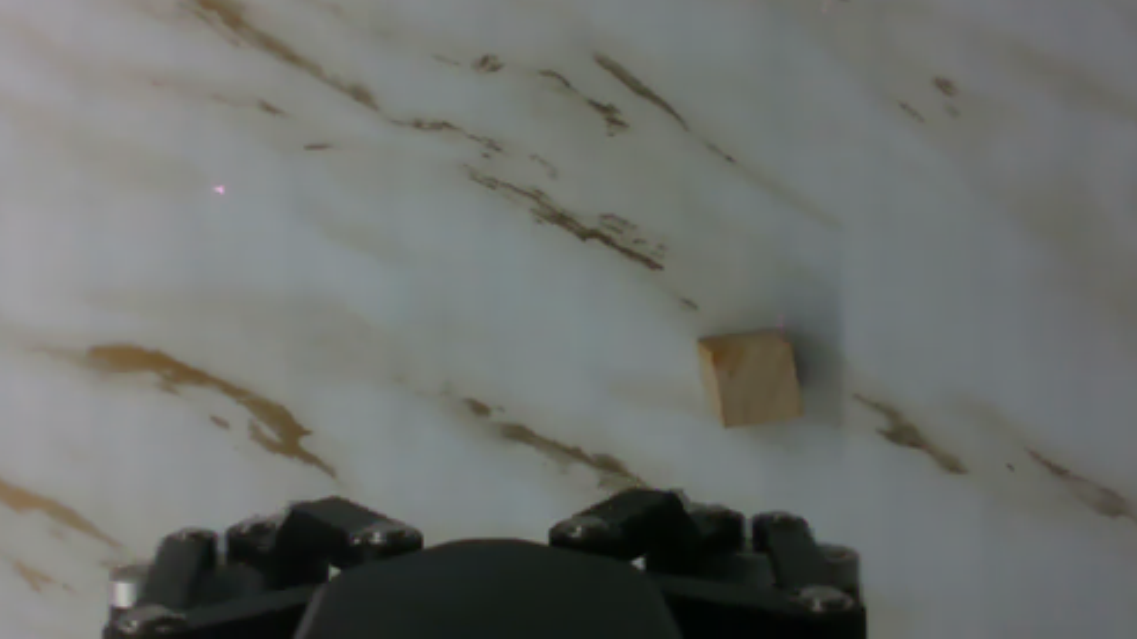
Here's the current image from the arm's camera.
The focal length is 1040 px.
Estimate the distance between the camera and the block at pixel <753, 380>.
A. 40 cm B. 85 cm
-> A
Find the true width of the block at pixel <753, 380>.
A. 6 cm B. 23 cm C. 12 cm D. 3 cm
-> D
